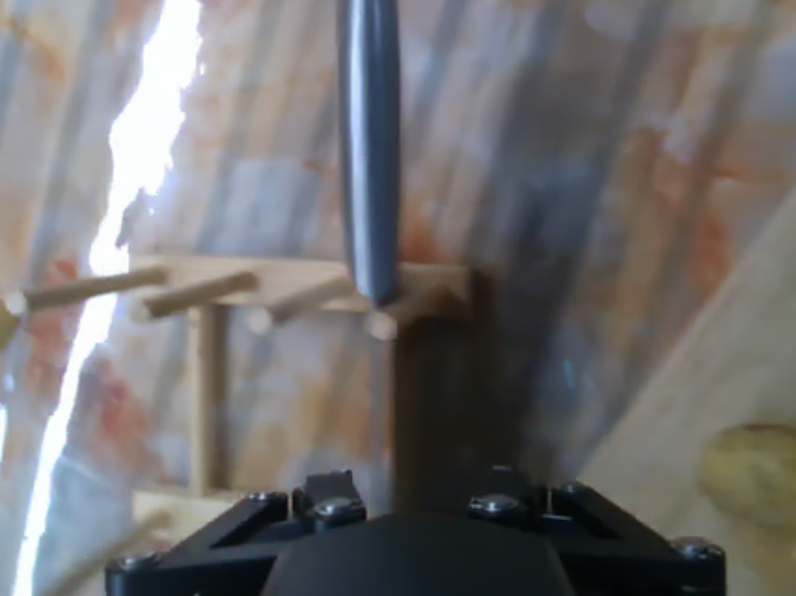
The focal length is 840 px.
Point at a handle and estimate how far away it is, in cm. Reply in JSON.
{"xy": [366, 10], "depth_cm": 26.8}
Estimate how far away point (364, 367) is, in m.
0.379
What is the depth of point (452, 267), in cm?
36.2
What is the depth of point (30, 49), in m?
0.397
